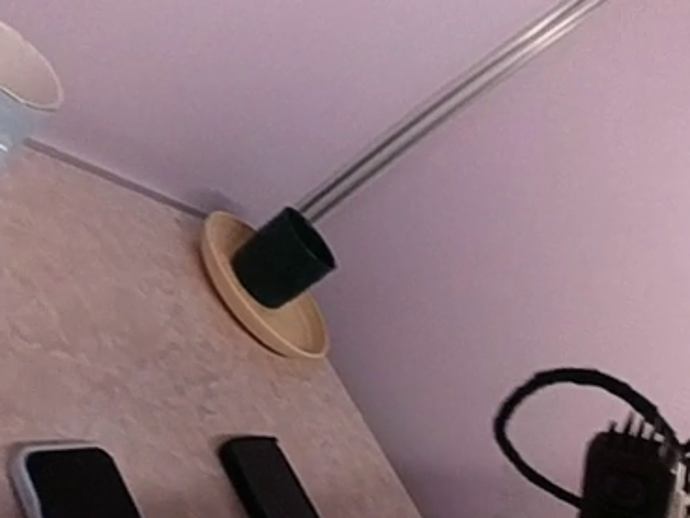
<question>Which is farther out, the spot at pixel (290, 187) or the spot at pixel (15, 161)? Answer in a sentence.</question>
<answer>Between the spot at pixel (290, 187) and the spot at pixel (15, 161), the object deeper in the scene is the spot at pixel (290, 187).</answer>
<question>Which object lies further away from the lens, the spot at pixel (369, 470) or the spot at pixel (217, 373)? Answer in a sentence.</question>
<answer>Of the two, the spot at pixel (369, 470) and the spot at pixel (217, 373), the farther is the spot at pixel (369, 470).</answer>
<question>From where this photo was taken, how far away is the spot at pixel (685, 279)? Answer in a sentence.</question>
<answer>The spot at pixel (685, 279) has a depth from the camera of 73.4cm.</answer>
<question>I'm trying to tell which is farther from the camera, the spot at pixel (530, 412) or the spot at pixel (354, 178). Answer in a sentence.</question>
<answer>For the spot at pixel (530, 412) versus the spot at pixel (354, 178), the deeper object is the spot at pixel (354, 178).</answer>
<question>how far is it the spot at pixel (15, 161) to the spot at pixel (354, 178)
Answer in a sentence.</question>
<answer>The vector from the spot at pixel (15, 161) to the spot at pixel (354, 178) has a length of 52.0cm.</answer>
